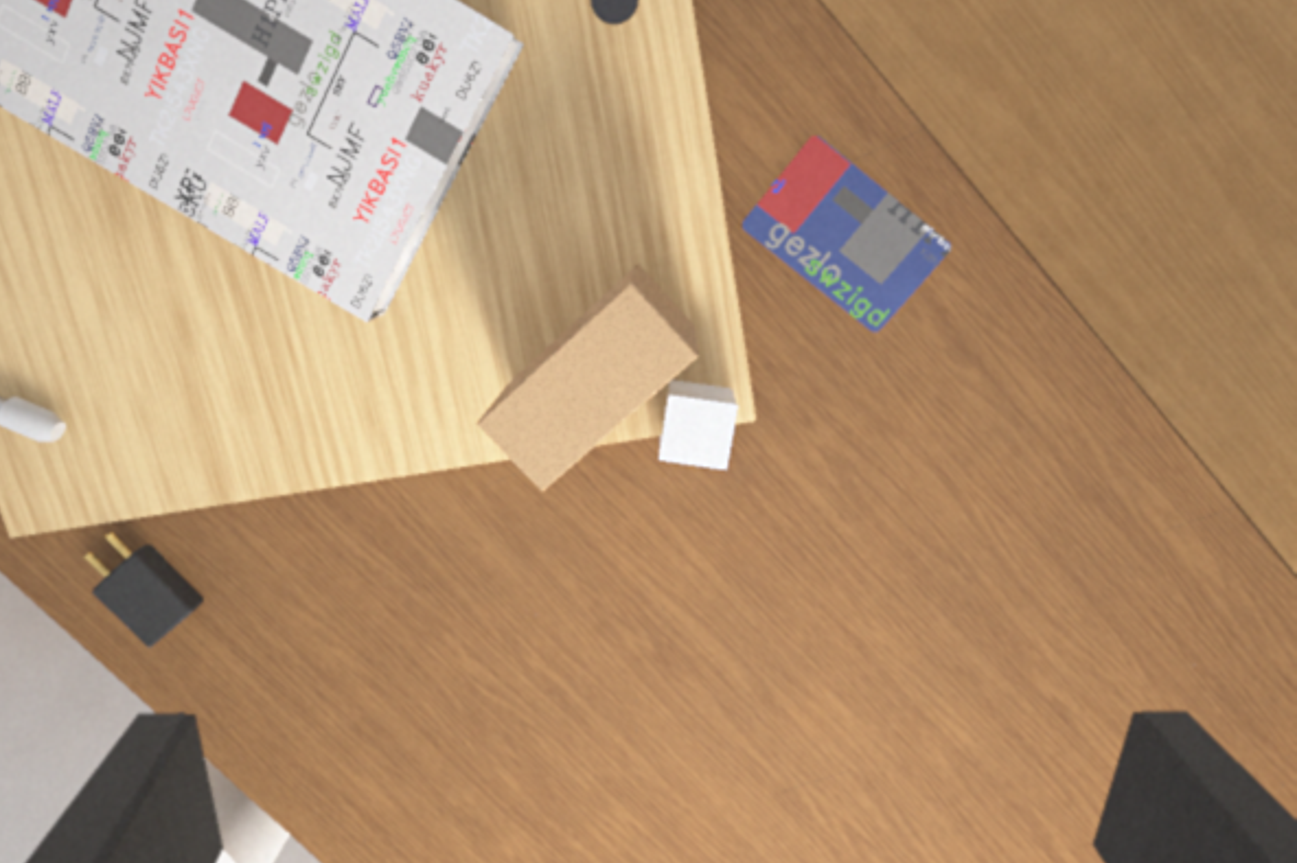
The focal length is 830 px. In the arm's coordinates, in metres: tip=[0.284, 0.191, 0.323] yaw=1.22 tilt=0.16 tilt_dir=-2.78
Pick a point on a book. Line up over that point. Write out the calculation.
Book: at (242, 66)
Spot straight below the gripper: (670, 355)
Offset right in the image: about -0.196 m
Offset up in the image: about 0.118 m
Image right, in the arm's axes = (cos(yaw), sin(yaw)) = (cos(1.22), sin(1.22)) = (0.344, 0.939)
Image up, in the arm's axes = (-sin(yaw), cos(yaw)) = (-0.939, 0.344)
Move = offset right * image right + offset up * image up = -0.196 * (0.344, 0.939) + 0.118 * (-0.939, 0.344) = (-0.178, -0.143) m
New position = tip + move = (0.284, 0.191) + (-0.178, -0.143) = (0.106, 0.048) m
Length of the move = sqrt((-0.178)^2 + (-0.143)^2) = 0.228 m
Already lined up (within 0.02 m)? 0.228 >= 0.02, so no
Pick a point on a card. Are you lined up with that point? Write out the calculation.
Card: at (846, 235)
Spot straight below the gripper: (670, 355)
Offset right in the image: about 0.082 m
Offset up in the image: about 0.044 m
Image right, in the arm's axes = (cos(yaw), sin(yaw)) = (cos(1.22), sin(1.22)) = (0.344, 0.939)
Image up, in the arm's axes = (-sin(yaw), cos(yaw)) = (-0.939, 0.344)
Move = offset right * image right + offset up * image up = 0.082 * (0.344, 0.939) + 0.044 * (-0.939, 0.344) = (-0.013, 0.092) m
New position = tip + move = (0.284, 0.191) + (-0.013, 0.092) = (0.271, 0.283) m
Length of the move = sqrt((-0.013)^2 + 0.092^2) = 0.093 m
Lined up (within 0.02 m)? 0.093 >= 0.02, so no
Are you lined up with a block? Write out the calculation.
Block: at (697, 423)
Spot straight below the gripper: (670, 355)
Offset right in the image: about 0.013 m
Offset up in the image: about -0.042 m
Image right, in the arm's axes = (cos(yaw), sin(yaw)) = (cos(1.22), sin(1.22)) = (0.344, 0.939)
Image up, in the arm's axes = (-sin(yaw), cos(yaw)) = (-0.939, 0.344)
Move = offset right * image right + offset up * image up = 0.013 * (0.344, 0.939) + (-0.042) * (-0.939, 0.344) = (0.044, -0.002) m
New position = tip + move = (0.284, 0.191) + (0.044, -0.002) = (0.328, 0.189) m
Length of the move = sqrt(0.044^2 + (-0.002)^2) = 0.044 m
Lined up (within 0.02 m)? 0.044 >= 0.02, so no
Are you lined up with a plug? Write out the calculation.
Plug: at (145, 592)
Spot straight below the gripper: (670, 355)
Offset right in the image: about -0.286 m
Offset up in the image: about -0.155 m
Image right, in the arm's axes = (cos(yaw), sin(yaw)) = (cos(1.22), sin(1.22)) = (0.344, 0.939)
Image up, in the arm's axes = (-sin(yaw), cos(yaw)) = (-0.939, 0.344)
Move = offset right * image right + offset up * image up = -0.286 * (0.344, 0.939) + (-0.155) * (-0.939, 0.344) = (0.047, -0.322) m
New position = tip + move = (0.284, 0.191) + (0.047, -0.322) = (0.331, -0.131) m
Length of the move = sqrt(0.047^2 + (-0.322)^2) = 0.325 m
Lined up (within 0.02 m)? 0.325 >= 0.02, so no
